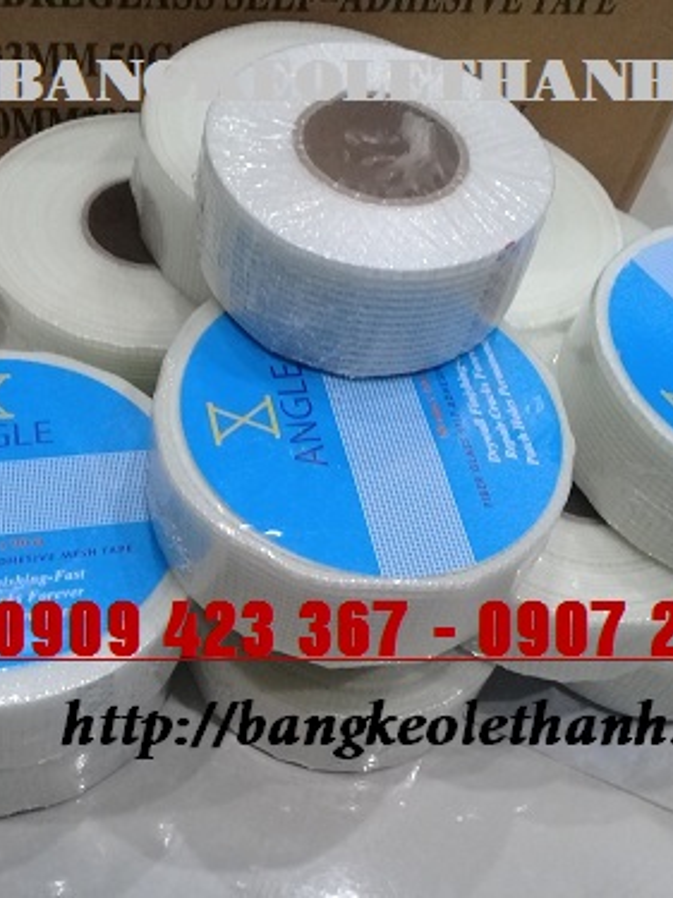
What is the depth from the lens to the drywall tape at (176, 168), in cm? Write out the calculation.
Opposite edges: (361, 32), (182, 295)
Real span parallel to the image plane ≈ 13.8 cm
Span in pixels = sqrt((361 - 182)^2 + (295 - 32)^2) = 318 px
Focal length ≈ 1070 px
Distance from the camera = focal length * real span / span in pixels = 1070 * 13.8 / 318 = 46.4 cm
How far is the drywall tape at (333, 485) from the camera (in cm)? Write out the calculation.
Opposite edges: (147, 482), (572, 482)
Real span parallel to the image plane ≈ 14.8 cm
Span in pixels = 572 - 147 = 425 px
Distance from the camera = focal length * real span / span in pixels = 1070 * 14.8 / 425 = 37.3 cm
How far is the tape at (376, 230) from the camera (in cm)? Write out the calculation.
Opposite edges: (197, 205), (550, 205)
Real span parallel to the image plane ≈ 12.4 cm
Span in pixels = 550 - 197 = 353 px
Distance from the camera = focal length * real span / span in pixels = 1070 * 12.4 / 353 = 37.6 cm
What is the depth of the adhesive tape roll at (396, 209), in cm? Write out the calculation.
Opposite edges: (196, 196), (552, 196)
Real span parallel to the image plane ≈ 12.6 cm
Span in pixels = 552 - 196 = 356 px
Distance from the camera = focal length * real span / span in pixels = 1070 * 12.6 / 356 = 37.9 cm
